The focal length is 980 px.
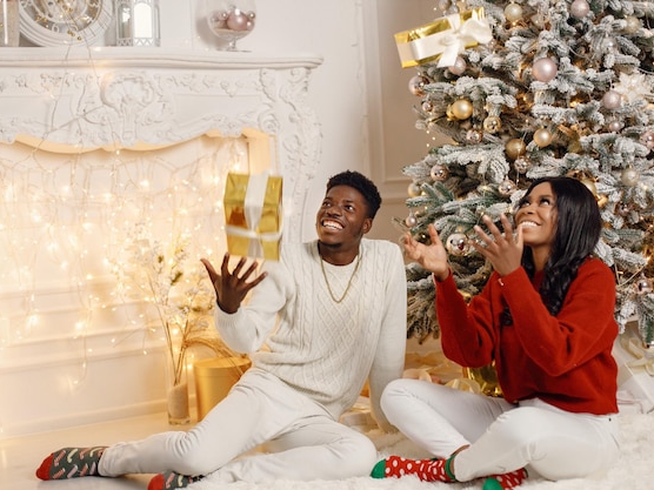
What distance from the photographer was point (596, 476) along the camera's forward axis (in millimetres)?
2439

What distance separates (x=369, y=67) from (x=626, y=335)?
1.55 meters

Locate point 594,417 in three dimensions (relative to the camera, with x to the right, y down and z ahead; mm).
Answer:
(673, 435, 2449)

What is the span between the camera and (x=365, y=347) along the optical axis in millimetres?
2852

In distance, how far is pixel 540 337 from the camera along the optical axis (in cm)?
230

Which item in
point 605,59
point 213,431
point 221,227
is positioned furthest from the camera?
point 221,227

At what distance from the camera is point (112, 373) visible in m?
3.61

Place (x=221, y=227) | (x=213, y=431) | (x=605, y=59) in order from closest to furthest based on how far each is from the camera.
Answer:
(x=213, y=431)
(x=605, y=59)
(x=221, y=227)

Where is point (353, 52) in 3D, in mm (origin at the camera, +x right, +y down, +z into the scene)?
(110, -802, 4065)

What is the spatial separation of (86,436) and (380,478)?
49.5 inches

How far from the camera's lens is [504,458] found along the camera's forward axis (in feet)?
7.70

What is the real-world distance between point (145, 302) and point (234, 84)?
873mm

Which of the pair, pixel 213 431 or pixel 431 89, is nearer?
pixel 213 431

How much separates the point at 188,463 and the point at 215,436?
0.10m

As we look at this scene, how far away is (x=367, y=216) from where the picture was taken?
281cm

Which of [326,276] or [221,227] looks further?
[221,227]

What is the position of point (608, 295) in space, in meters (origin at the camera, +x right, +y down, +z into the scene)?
(0.71, 0.13, 2.44)

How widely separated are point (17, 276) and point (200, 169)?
2.55 feet

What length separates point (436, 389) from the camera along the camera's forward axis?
2.70 m

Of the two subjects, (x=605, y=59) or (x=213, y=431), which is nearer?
(x=213, y=431)

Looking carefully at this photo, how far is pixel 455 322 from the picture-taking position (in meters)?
2.56

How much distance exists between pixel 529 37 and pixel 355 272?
1.01 m

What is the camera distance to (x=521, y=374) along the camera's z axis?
2.55 metres
